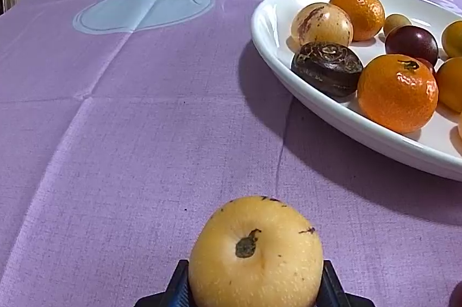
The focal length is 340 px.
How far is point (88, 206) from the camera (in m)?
0.147
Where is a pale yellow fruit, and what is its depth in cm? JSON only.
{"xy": [255, 264], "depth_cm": 9.9}
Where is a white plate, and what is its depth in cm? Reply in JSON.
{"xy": [424, 149], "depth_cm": 12.8}
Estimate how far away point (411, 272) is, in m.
0.132
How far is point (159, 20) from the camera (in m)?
0.286
